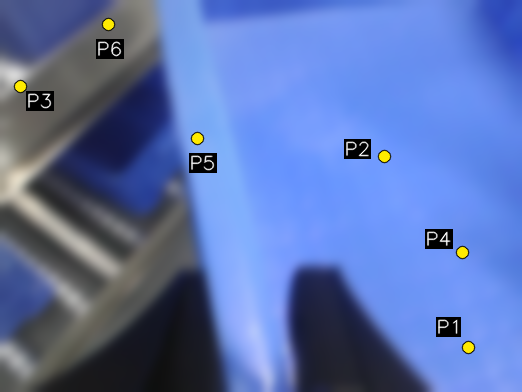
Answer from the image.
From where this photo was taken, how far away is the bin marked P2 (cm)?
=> 31.4 cm.
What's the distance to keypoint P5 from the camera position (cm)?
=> 12.2 cm.
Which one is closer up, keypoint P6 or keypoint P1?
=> Keypoint P1.
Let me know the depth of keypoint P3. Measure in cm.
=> 37.5 cm.
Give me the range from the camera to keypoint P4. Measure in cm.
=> 28.3 cm.
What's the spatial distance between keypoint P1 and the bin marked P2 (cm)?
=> 14.0 cm.
